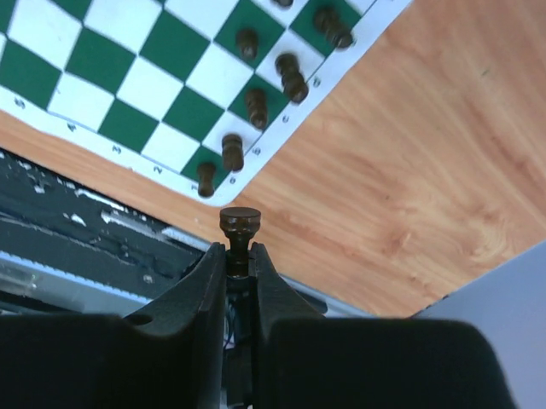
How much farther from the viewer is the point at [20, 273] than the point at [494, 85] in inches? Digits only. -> 2.6
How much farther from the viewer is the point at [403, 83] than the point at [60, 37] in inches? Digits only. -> 2.4
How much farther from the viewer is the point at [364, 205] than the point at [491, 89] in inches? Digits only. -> 2.8
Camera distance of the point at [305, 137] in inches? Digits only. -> 12.3
